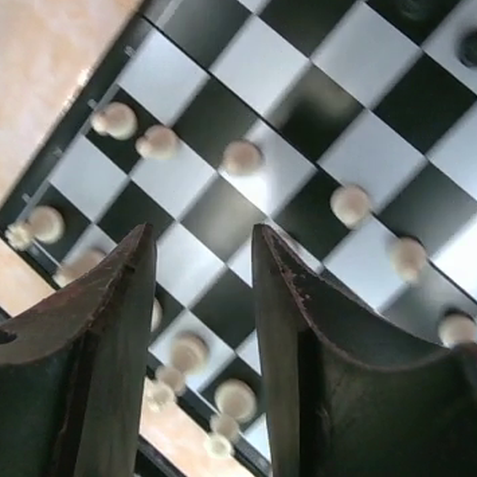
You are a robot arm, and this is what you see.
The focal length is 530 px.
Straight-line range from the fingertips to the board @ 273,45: 11.0 cm.
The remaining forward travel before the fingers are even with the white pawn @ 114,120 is 9.7 cm.
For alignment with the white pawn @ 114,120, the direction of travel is left.
